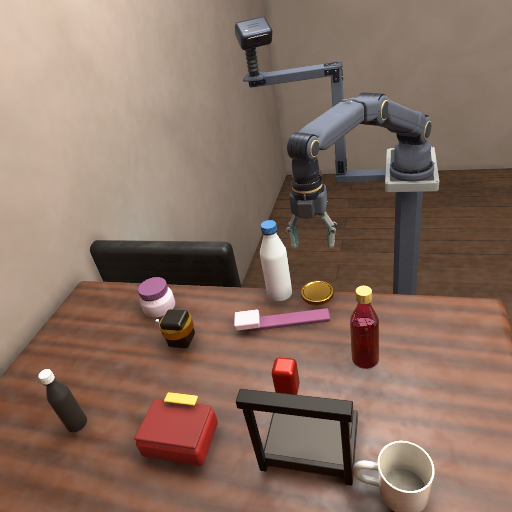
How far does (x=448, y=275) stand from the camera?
8.092 ft

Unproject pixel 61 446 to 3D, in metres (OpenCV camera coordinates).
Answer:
(-0.361, 0.354, 0.841)

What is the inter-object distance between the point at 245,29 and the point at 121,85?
47.8 centimetres

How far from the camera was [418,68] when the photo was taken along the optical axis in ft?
9.93

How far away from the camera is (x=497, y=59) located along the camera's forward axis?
2884 millimetres

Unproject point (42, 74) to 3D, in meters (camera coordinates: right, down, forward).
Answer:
(-0.534, -0.454, 1.132)

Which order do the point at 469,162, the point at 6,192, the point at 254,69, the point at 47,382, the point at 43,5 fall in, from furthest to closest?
1. the point at 469,162
2. the point at 254,69
3. the point at 43,5
4. the point at 6,192
5. the point at 47,382

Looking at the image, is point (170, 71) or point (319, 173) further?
point (170, 71)

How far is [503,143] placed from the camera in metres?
3.18

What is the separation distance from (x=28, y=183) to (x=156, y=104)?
72.1cm

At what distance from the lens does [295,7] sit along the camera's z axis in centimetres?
298.3

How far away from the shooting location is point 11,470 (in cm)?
81.7

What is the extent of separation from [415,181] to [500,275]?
135.7cm

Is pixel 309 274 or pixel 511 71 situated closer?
pixel 309 274

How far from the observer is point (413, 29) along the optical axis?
2.90m

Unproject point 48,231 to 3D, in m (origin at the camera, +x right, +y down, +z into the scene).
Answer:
(-0.533, -0.063, 1.163)

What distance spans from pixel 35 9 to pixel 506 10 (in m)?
2.75

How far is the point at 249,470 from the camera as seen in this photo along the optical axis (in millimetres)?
747

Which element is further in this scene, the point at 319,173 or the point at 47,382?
the point at 319,173

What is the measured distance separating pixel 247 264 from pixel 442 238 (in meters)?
1.19

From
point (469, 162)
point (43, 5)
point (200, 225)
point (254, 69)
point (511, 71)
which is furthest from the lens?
point (469, 162)

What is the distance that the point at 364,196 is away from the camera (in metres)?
3.28

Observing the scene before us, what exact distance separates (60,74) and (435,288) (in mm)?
2009
